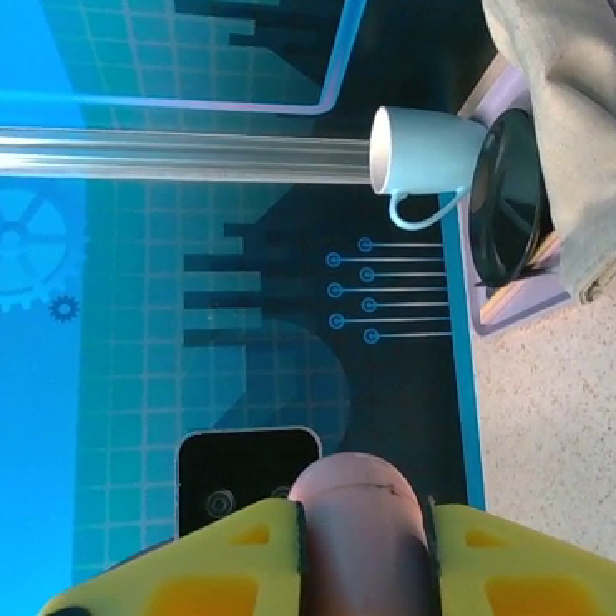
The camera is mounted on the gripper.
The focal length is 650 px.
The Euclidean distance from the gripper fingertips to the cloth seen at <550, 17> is 394 mm.
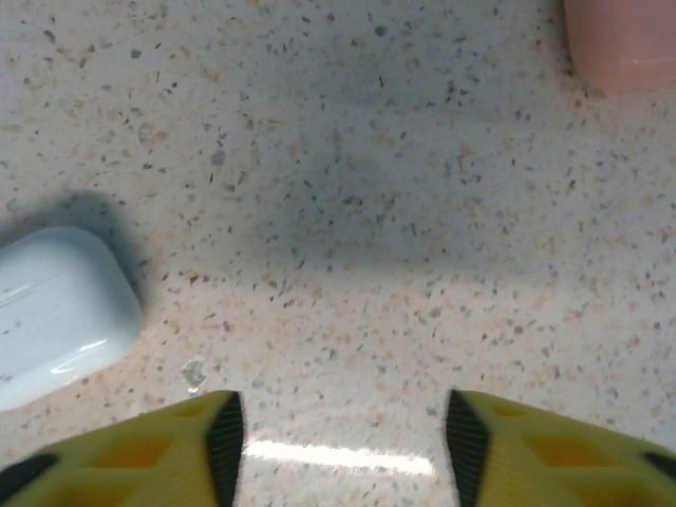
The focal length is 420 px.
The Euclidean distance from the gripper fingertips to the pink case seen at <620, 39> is 119 mm.
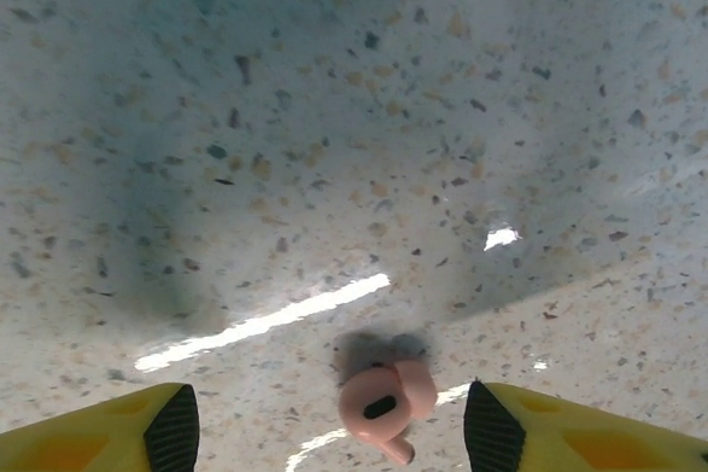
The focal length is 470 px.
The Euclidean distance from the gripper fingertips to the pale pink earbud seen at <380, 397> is 12 mm.
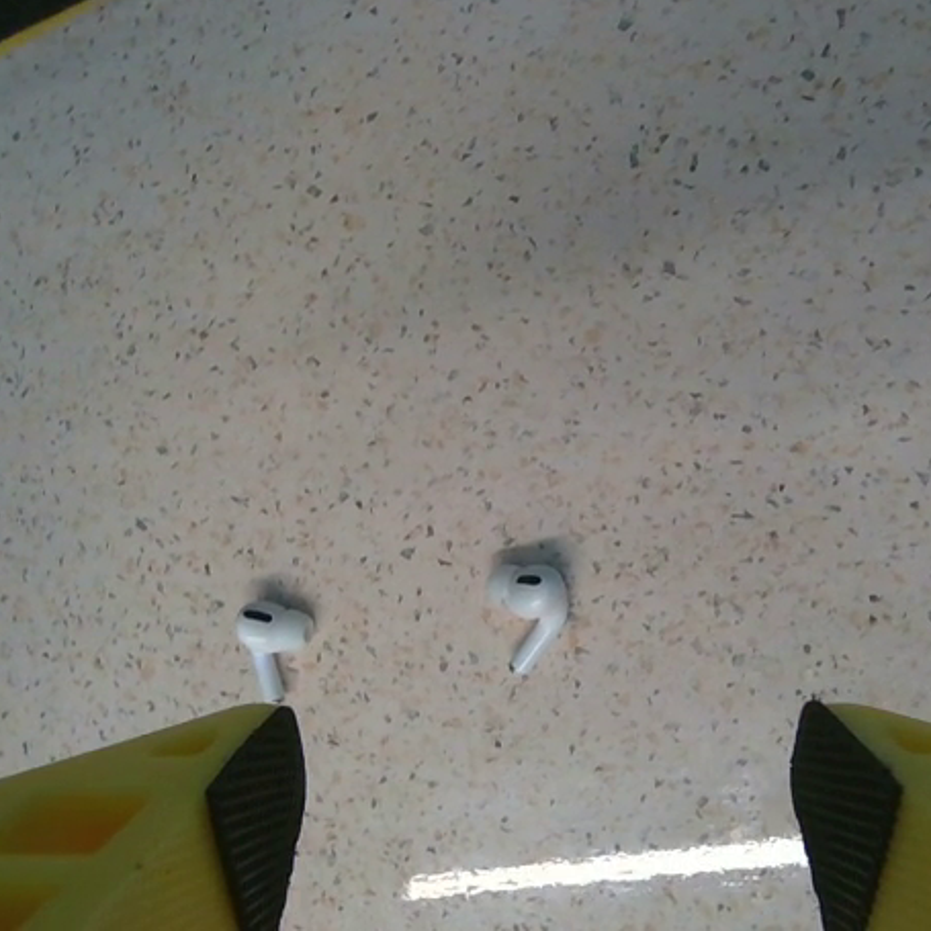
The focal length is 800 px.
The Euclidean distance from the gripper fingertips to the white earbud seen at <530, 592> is 120 mm.
